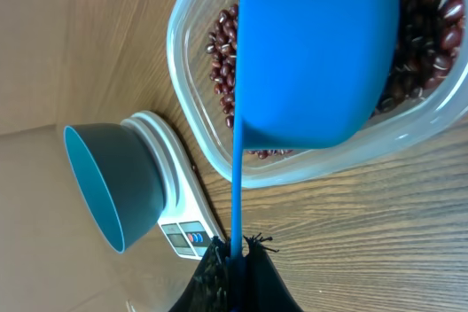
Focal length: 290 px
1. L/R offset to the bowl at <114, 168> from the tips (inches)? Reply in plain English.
Around 5.3 inches left.
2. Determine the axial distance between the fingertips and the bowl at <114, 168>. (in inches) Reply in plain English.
Approximately 7.4 inches.
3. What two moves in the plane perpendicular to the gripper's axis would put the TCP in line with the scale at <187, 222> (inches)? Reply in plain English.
It's 3.0 inches left and 6.7 inches down.
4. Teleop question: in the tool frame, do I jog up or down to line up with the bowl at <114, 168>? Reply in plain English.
Move the gripper down.
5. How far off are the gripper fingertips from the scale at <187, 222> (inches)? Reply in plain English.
Distance is 11.7 inches.
